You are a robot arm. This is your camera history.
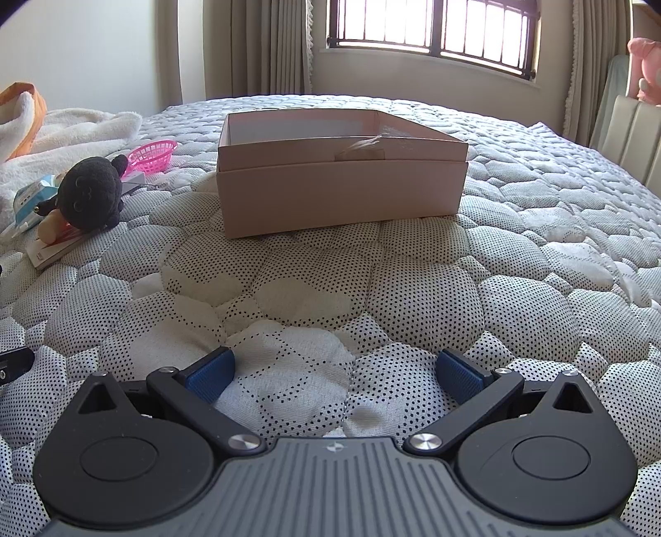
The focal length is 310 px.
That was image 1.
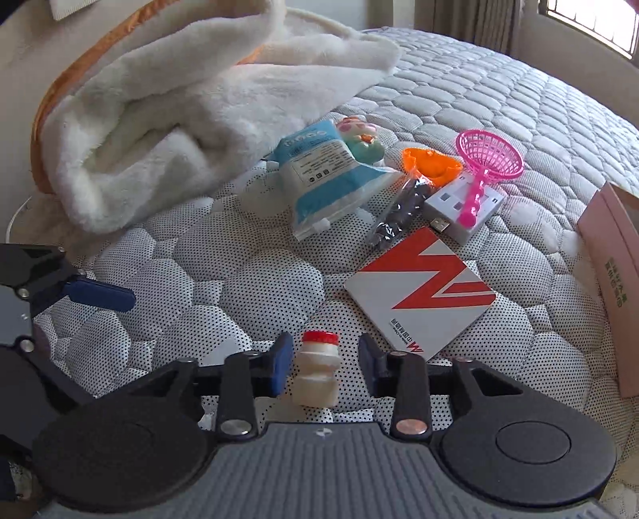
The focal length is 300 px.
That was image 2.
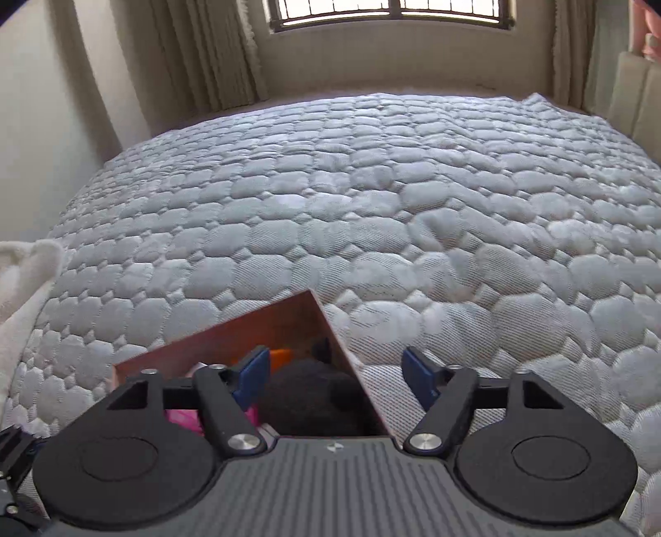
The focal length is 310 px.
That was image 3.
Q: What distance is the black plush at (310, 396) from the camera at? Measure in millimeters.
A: In camera coordinates, the black plush at (310, 396) has a depth of 177 millimeters.
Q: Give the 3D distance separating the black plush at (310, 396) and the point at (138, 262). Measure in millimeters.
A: The vector from the black plush at (310, 396) to the point at (138, 262) has a length of 384 millimeters.
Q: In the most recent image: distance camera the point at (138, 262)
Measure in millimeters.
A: From the lens, the point at (138, 262) is about 407 millimeters away.
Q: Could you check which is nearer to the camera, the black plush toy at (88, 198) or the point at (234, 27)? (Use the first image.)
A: Of the black plush toy at (88, 198) and the point at (234, 27), the one in front from the camera's view is the black plush toy at (88, 198).
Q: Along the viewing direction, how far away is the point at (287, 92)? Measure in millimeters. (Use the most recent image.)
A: From the lens, the point at (287, 92) is about 1461 millimeters away.
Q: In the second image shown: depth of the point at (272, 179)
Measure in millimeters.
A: The point at (272, 179) sits 278 millimeters from the camera.
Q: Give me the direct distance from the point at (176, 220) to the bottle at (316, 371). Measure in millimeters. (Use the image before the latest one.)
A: The distance separating the point at (176, 220) and the bottle at (316, 371) is roughly 196 millimeters.
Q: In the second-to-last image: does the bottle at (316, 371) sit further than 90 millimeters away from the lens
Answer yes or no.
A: yes
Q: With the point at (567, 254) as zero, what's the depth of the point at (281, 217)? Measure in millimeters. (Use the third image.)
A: The depth of the point at (281, 217) exceeds that of the point at (567, 254) by 116 millimeters.
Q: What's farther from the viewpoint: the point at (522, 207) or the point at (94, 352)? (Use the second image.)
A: Out of the point at (522, 207) and the point at (94, 352), the one further from the camera is the point at (522, 207).
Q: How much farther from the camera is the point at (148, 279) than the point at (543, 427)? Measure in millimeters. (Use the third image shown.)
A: Subtracting the depth of the point at (543, 427) from that of the point at (148, 279) gives 322 millimeters.
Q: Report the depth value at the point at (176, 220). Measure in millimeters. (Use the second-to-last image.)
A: The range from the camera to the point at (176, 220) is 256 millimeters.
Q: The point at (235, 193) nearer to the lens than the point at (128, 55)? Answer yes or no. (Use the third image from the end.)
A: yes
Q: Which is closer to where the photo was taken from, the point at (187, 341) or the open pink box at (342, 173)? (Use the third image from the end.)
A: Between the point at (187, 341) and the open pink box at (342, 173), the one closer to the camera is the point at (187, 341).
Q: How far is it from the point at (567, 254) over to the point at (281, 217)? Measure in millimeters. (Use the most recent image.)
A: The point at (567, 254) and the point at (281, 217) are 390 millimeters apart.
